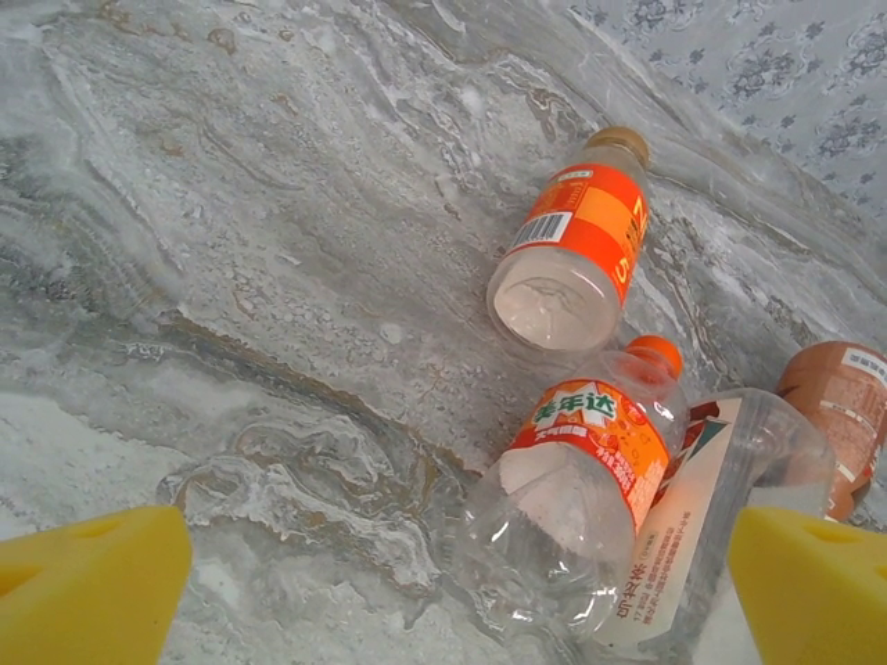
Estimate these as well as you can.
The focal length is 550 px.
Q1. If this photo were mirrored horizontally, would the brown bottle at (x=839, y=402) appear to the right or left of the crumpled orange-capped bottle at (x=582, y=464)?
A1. Left.

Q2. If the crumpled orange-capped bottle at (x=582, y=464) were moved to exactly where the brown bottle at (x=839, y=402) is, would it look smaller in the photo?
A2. Yes.

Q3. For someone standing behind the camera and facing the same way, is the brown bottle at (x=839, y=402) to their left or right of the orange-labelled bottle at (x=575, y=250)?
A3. Right.

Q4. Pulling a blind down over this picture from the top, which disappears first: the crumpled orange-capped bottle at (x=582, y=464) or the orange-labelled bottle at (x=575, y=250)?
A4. The orange-labelled bottle.

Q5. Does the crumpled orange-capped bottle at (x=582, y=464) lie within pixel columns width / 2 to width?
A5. Yes.

